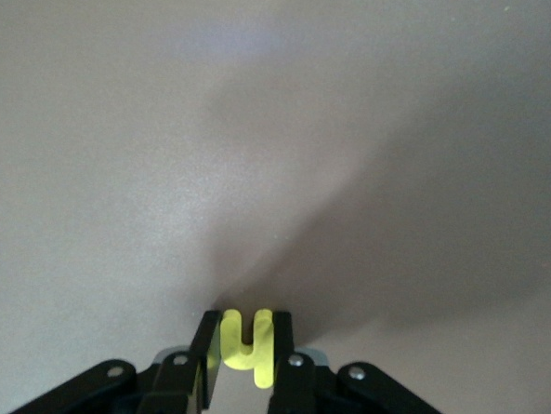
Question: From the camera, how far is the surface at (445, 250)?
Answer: It's 145 millimeters away.

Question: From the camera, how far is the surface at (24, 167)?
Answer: It's 154 millimeters away.

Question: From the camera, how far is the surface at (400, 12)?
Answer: It's 130 millimeters away.

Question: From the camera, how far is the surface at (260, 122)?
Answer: It's 142 millimeters away.

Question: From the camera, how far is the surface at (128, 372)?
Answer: It's 111 millimeters away.

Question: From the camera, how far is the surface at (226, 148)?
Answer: It's 145 millimeters away.

